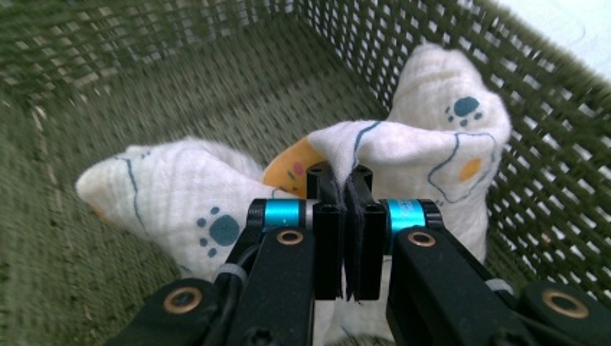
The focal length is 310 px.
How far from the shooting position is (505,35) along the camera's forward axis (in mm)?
149

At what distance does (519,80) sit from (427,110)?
0.046m

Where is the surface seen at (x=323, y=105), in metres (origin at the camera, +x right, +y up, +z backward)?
(0.015, 0.055, -0.259)

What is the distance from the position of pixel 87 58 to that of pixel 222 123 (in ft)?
0.387

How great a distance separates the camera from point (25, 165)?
0.655 ft

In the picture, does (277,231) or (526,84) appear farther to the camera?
(526,84)

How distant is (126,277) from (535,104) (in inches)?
9.68

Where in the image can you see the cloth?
(402,147)

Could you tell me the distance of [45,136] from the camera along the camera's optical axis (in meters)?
0.238

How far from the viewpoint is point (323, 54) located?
28.9 centimetres

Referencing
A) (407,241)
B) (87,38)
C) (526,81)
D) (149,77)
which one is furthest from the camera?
(149,77)

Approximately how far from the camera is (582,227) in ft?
0.518

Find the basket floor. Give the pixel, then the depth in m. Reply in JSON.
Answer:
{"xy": [216, 92], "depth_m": 0.261}

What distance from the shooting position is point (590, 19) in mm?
345

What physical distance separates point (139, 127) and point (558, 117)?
10.48 inches

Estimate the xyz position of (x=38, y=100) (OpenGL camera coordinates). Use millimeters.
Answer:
(-212, 58, -246)

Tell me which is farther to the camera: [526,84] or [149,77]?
[149,77]

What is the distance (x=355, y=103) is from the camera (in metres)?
0.262

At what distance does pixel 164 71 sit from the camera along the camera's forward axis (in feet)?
0.885
